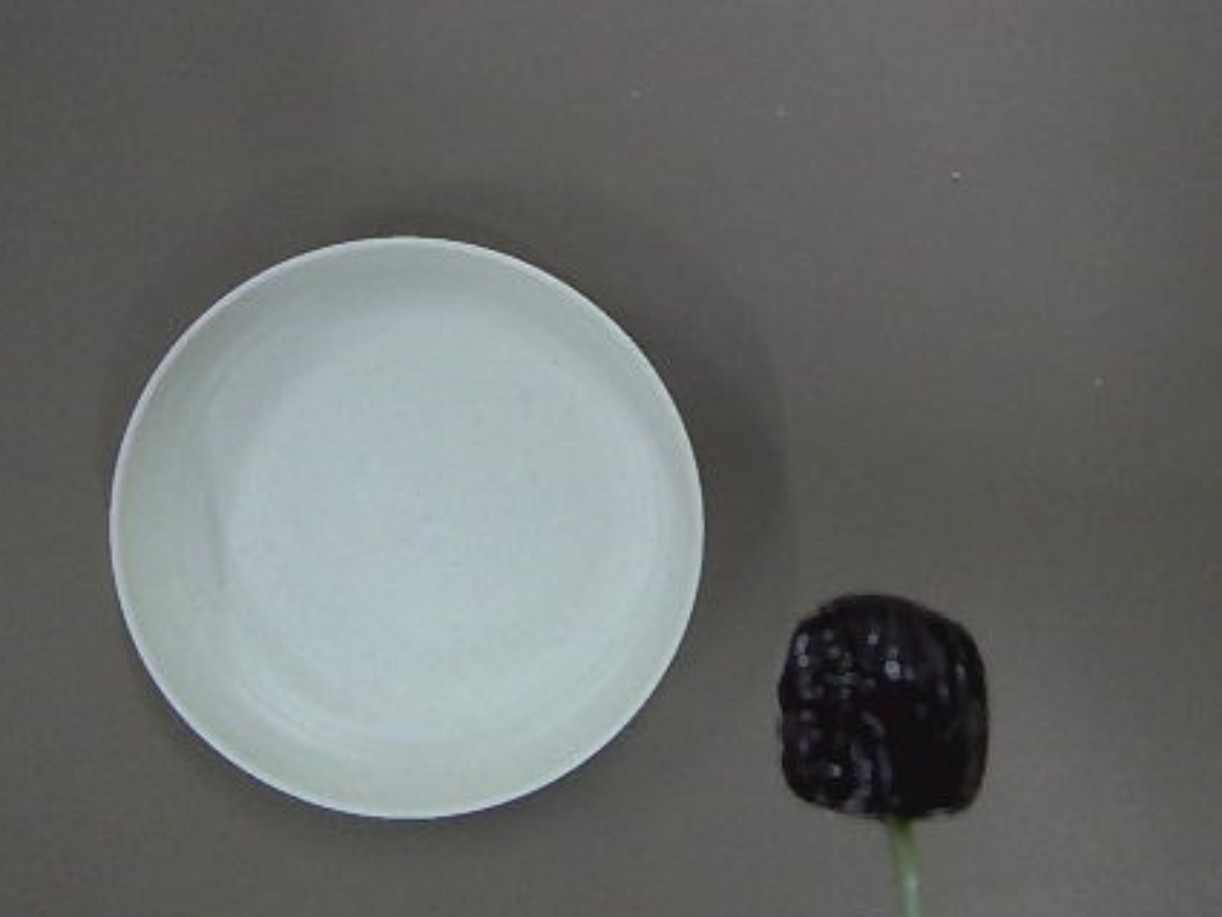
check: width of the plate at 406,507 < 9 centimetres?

no

